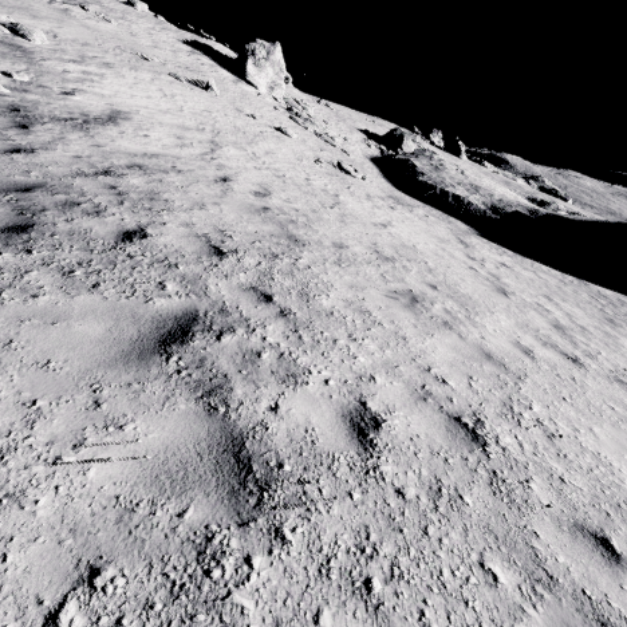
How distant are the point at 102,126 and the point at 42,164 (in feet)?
16.9

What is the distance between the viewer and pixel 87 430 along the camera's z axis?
2.86 metres

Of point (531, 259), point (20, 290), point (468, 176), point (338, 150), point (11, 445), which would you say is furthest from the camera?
point (468, 176)

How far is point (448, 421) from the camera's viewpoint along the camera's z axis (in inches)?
152

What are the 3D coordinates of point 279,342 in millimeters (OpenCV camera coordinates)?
(-328, 313, 4427)

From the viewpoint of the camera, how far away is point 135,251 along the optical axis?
5.56 meters

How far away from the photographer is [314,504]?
2.69 metres

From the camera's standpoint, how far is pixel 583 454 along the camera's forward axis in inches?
156

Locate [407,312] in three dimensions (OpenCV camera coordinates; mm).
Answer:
(1442, 9, 6367)

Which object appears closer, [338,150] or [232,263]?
[232,263]

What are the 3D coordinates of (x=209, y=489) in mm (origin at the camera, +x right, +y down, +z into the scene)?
(-632, 1098, 2631)

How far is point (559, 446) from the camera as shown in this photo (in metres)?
3.98

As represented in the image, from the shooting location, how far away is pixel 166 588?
6.74 feet

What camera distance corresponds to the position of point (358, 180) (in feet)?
74.7

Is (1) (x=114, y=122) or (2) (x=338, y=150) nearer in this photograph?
(1) (x=114, y=122)

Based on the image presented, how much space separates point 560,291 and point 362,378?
43.5 feet

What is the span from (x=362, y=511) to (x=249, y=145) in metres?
17.7

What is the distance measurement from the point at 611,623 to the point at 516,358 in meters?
4.05

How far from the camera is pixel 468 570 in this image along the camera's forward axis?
2461 millimetres

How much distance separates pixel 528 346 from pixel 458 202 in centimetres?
2179

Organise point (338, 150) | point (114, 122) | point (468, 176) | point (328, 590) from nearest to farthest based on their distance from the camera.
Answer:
point (328, 590), point (114, 122), point (338, 150), point (468, 176)

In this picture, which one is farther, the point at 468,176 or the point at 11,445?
the point at 468,176

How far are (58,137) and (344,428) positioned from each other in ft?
33.0
